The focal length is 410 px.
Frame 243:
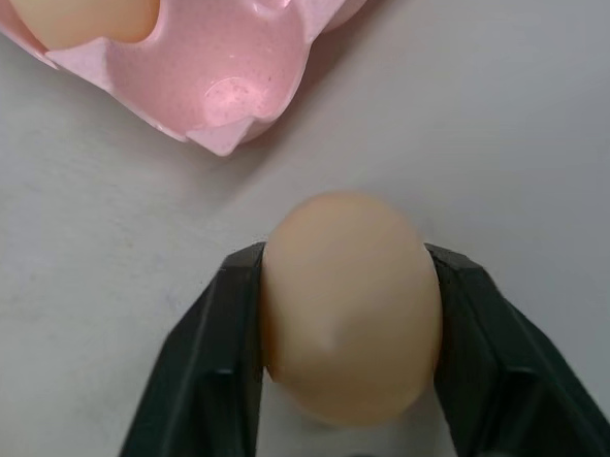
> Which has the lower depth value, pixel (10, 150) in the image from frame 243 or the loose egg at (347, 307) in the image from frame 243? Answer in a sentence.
The loose egg at (347, 307) in the image from frame 243 is closer to the camera.
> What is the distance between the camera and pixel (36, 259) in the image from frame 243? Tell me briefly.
108 mm, roughly.
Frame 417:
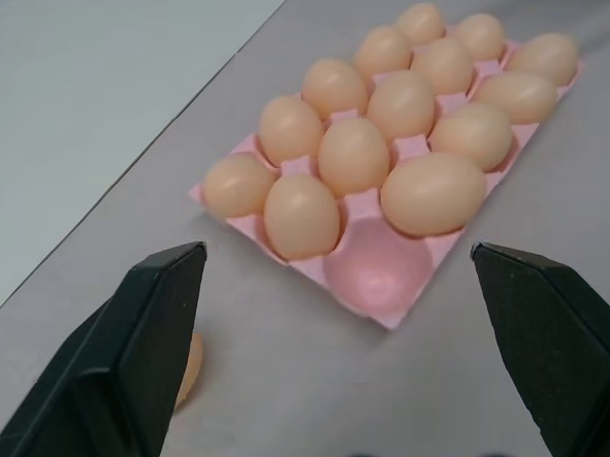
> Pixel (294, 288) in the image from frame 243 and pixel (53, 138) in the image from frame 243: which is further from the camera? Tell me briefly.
pixel (53, 138) in the image from frame 243
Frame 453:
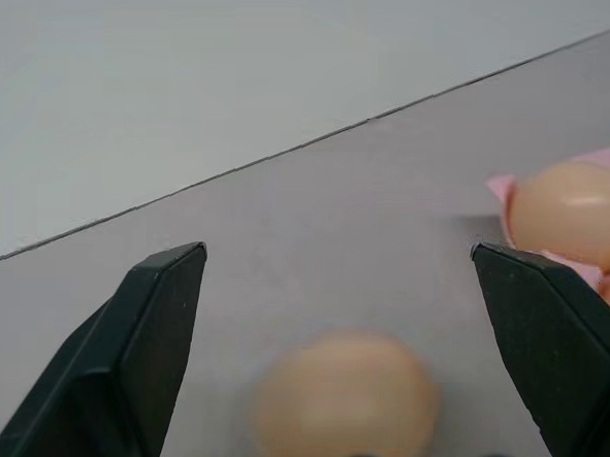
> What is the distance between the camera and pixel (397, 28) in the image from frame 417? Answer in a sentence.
That's 299 mm.
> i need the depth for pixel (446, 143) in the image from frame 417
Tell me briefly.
Estimated at 208 mm.
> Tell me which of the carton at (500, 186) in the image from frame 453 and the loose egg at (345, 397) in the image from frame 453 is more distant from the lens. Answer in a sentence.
I think the carton.
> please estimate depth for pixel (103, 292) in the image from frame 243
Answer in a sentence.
The depth is 104 mm.
